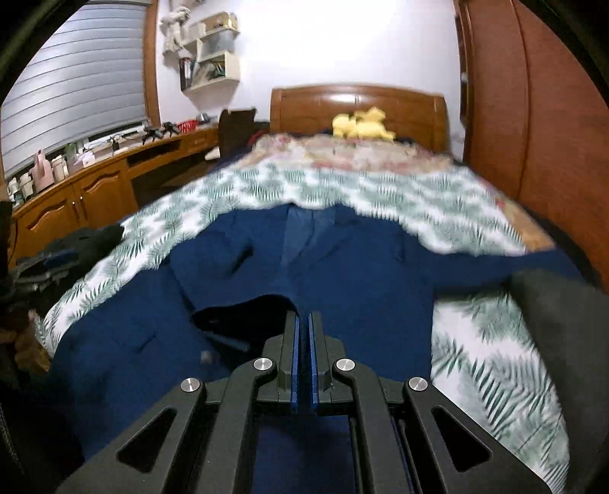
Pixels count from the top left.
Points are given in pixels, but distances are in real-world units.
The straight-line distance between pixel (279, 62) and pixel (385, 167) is 1.46 meters.
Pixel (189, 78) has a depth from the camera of 1.47 meters.
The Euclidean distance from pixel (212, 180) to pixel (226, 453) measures 1.04 meters.
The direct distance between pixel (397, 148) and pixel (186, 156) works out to 1.48 meters.
